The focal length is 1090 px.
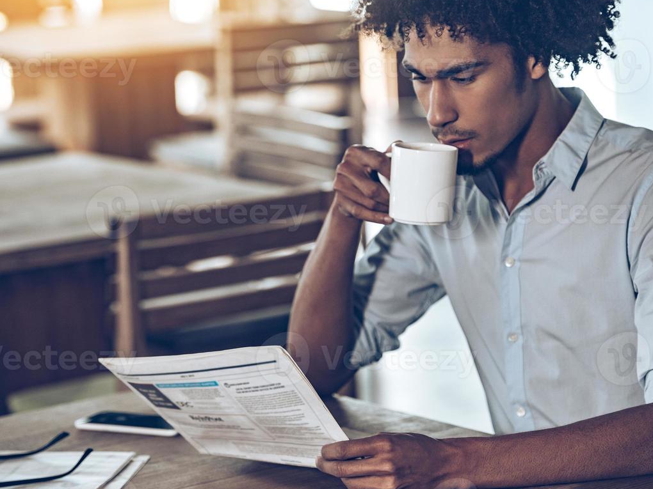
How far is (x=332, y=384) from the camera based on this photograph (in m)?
1.53

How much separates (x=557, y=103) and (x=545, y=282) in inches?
9.8

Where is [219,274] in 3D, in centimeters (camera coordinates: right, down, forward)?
(-22, 6, 223)

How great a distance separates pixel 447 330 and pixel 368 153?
2.56 metres

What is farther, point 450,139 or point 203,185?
point 203,185

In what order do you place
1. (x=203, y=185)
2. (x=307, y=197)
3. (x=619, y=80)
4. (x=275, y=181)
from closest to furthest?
1. (x=307, y=197)
2. (x=203, y=185)
3. (x=275, y=181)
4. (x=619, y=80)

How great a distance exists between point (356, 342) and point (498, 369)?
0.21 metres

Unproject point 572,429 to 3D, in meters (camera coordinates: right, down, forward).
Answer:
(0.25, 0.19, 1.12)

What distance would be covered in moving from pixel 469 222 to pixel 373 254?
0.56 ft

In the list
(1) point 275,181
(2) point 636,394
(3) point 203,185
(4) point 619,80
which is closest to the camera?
(2) point 636,394

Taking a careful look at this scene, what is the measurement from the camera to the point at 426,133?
7913 mm

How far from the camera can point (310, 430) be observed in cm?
115

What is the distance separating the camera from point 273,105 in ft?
13.1

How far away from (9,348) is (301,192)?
868 mm

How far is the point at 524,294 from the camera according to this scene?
4.73ft

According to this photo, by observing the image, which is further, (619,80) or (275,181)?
(619,80)

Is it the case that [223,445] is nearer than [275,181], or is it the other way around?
[223,445]

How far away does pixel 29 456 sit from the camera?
1.27 m

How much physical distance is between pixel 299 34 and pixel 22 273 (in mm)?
1626

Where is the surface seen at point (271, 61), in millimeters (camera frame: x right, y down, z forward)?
(-195, -645, 3849)

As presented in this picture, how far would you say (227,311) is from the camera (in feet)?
7.52

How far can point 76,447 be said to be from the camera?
1.31 meters

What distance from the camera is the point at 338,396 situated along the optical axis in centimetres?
149
